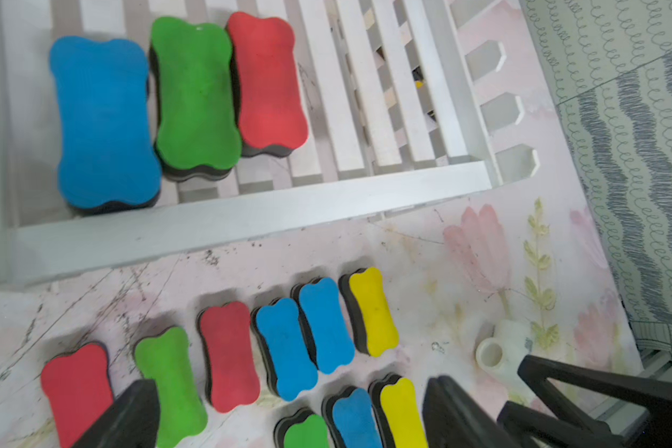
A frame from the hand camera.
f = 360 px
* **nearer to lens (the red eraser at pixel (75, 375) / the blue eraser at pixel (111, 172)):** The blue eraser.
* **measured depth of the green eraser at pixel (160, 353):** 25.7 cm.
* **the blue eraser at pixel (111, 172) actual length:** 6.9 cm.
